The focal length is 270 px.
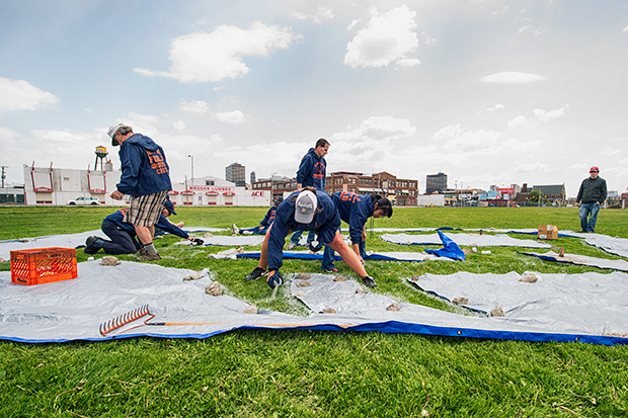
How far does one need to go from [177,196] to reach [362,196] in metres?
49.8

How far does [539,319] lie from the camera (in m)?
2.27

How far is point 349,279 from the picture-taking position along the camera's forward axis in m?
3.47

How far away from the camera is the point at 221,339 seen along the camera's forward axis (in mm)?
1927

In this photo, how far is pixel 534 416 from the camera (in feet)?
4.48

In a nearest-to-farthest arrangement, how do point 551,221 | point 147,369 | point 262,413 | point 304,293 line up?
point 262,413, point 147,369, point 304,293, point 551,221

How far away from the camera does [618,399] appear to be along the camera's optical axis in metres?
1.45

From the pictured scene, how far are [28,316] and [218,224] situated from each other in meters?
9.22

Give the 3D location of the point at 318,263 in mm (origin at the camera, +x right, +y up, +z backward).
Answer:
(75, -896, -4449)

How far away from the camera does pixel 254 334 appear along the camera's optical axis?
2.01 metres

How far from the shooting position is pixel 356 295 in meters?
2.95

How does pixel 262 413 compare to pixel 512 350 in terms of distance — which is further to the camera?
pixel 512 350

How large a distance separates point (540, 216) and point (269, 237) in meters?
22.8

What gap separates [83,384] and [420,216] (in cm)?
1839

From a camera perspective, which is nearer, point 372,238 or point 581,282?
point 581,282

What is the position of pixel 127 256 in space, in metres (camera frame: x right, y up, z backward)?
(-3.21, -0.82, -4.66)

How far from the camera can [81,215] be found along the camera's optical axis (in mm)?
16125

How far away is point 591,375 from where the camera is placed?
1.62 meters

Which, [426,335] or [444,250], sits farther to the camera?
[444,250]

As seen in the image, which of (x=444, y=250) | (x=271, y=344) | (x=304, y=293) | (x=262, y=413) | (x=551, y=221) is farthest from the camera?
(x=551, y=221)

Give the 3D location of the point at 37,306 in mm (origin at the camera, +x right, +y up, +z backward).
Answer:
(-2405, -847, -2367)

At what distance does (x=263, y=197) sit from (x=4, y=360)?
180 ft

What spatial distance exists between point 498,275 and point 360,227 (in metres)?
1.90
